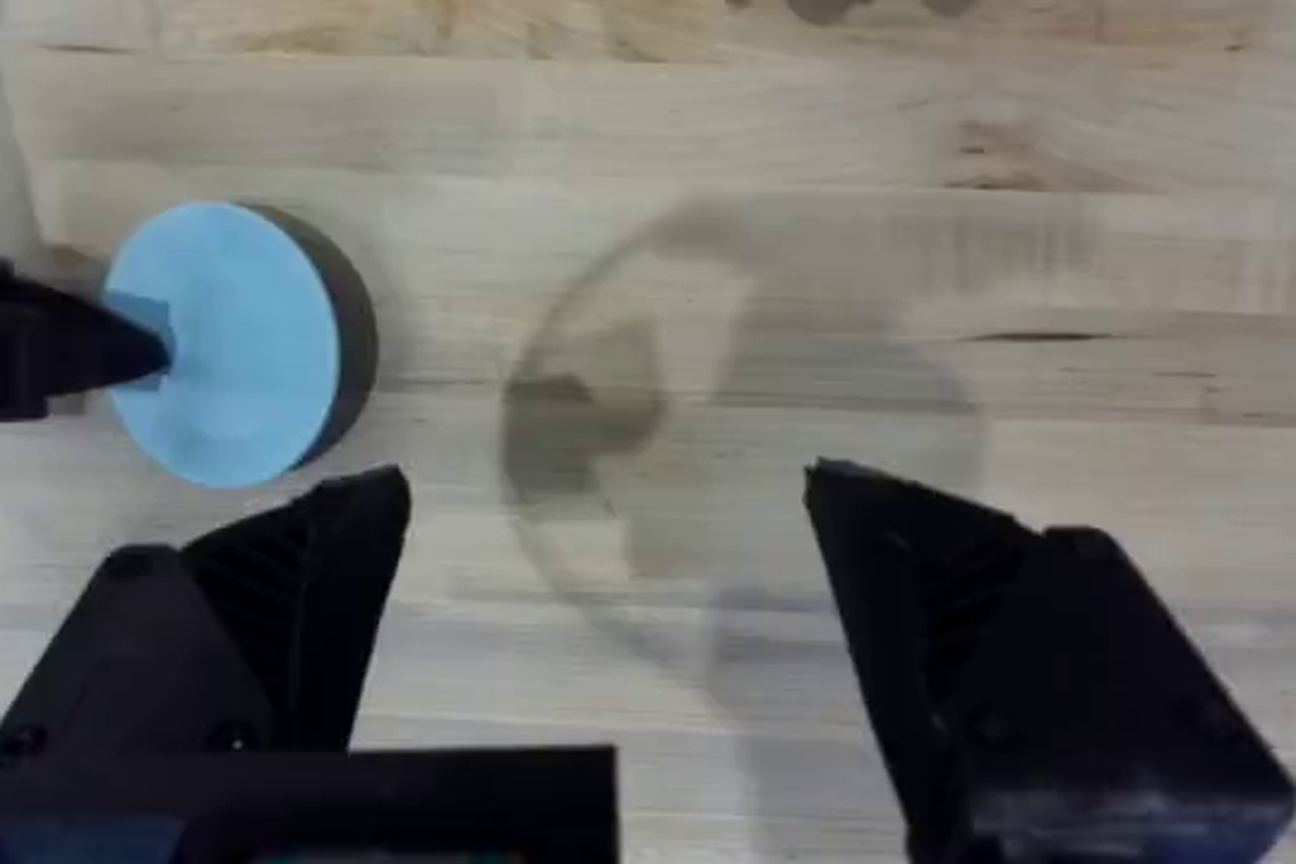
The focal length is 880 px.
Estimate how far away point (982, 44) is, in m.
0.343
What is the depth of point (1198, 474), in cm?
36.3
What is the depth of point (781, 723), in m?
0.385
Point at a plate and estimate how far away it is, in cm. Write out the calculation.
Position in the image: (234, 339)
Opposite edges: (228, 202), (255, 482)
Apparent span = √((255 − 228)² + (482 − 202)²) = 281 px
Real span ≈ 11.1 cm
Distance from the camera = focal length × real span / apparent span = 880 × 11.1 / 281 = 34.8 cm
